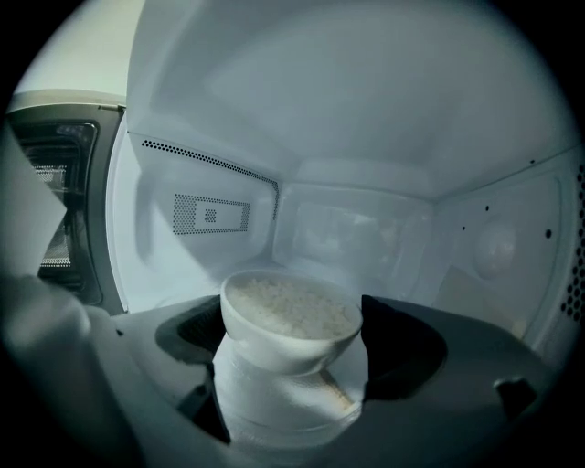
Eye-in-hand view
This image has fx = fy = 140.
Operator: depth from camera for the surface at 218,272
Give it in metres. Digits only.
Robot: 0.194
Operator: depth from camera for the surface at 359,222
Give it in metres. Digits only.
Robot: 0.217
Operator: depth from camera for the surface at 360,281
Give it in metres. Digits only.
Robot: 0.220
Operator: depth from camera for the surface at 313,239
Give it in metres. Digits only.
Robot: 0.263
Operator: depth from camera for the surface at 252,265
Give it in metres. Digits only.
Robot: 0.250
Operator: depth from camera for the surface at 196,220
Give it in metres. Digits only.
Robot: 0.173
